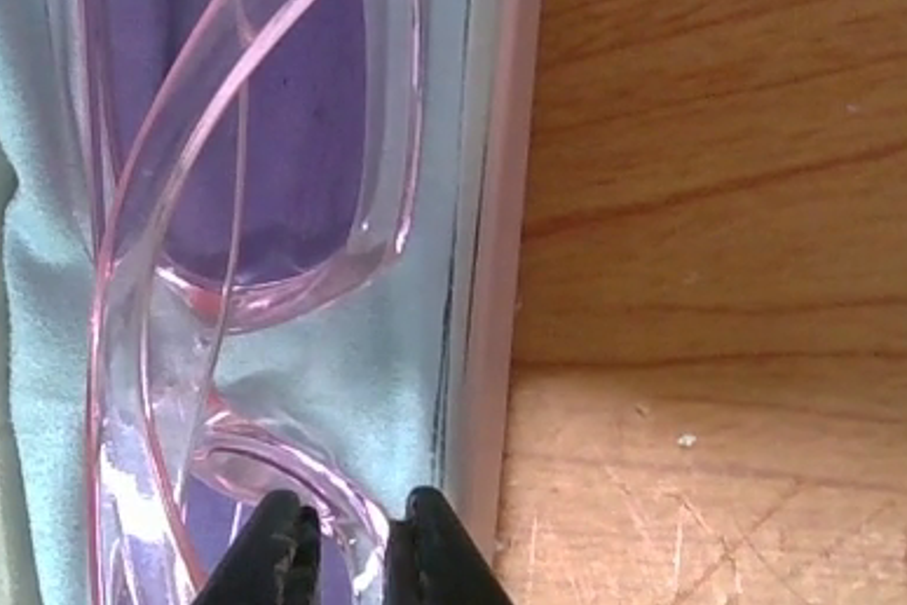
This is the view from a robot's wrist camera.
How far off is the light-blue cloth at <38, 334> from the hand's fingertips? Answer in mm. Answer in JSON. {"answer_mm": 52}
